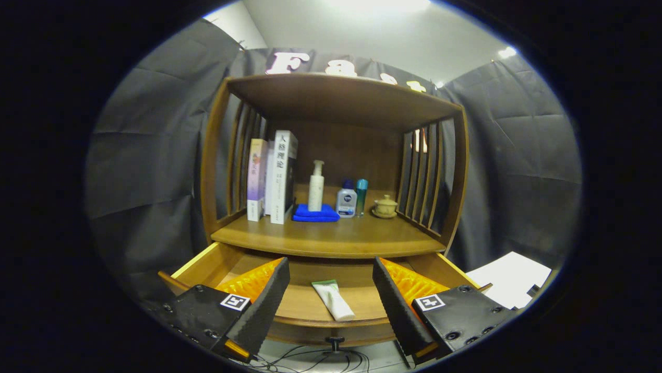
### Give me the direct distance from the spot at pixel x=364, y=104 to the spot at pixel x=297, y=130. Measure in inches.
11.9

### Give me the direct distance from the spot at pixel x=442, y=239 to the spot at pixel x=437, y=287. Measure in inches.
13.2

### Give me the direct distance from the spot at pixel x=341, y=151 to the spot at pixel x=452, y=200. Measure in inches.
17.0

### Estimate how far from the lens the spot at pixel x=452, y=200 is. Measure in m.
0.328

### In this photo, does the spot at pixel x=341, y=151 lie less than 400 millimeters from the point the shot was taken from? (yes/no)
no

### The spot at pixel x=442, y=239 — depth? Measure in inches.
13.1

